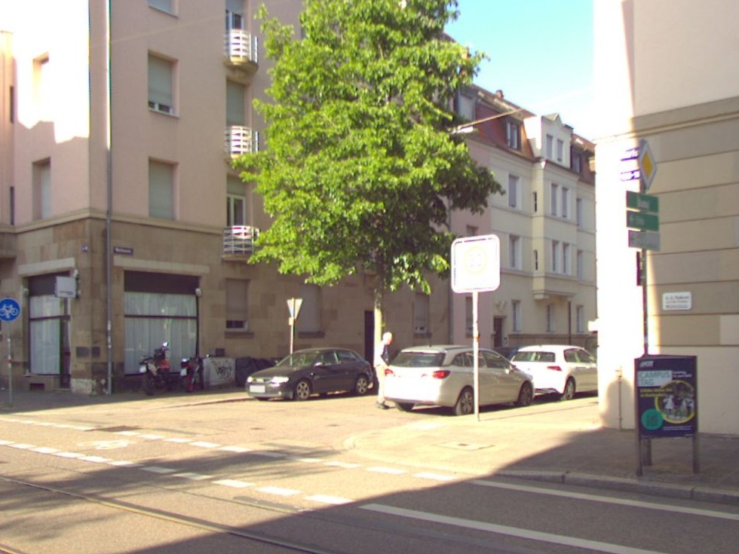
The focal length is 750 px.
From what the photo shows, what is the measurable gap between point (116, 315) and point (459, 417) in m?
12.1

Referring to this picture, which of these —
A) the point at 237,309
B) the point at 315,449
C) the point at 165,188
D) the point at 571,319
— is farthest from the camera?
the point at 571,319

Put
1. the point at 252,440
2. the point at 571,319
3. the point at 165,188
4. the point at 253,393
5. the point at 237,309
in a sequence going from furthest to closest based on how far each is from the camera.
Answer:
the point at 571,319
the point at 237,309
the point at 165,188
the point at 253,393
the point at 252,440

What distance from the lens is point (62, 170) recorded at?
881 inches

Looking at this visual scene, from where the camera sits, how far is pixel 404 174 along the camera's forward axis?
20.2 metres

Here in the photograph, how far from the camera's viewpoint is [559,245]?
4499cm

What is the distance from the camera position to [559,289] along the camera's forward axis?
44587mm

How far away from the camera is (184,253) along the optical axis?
953 inches

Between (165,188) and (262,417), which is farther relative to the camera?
(165,188)

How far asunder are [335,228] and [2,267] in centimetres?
1147

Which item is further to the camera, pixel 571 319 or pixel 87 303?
pixel 571 319

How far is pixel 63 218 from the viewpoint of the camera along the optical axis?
22341 mm

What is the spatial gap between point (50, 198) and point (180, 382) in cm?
690

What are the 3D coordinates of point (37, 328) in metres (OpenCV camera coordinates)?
(-10.75, 1.60, 23.75)

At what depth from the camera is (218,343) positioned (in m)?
25.0

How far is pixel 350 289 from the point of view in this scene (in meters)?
30.7

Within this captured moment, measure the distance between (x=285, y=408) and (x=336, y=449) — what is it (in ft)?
21.2

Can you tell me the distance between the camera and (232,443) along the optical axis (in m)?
11.2

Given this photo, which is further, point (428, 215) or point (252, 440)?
point (428, 215)

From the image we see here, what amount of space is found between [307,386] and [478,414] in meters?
6.11

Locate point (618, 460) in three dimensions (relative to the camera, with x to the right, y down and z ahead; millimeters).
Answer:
(2910, 2089, 8855)

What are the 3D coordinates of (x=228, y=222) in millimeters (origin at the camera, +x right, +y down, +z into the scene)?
(-5171, -1913, 27434)

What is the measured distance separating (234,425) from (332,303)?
1612cm
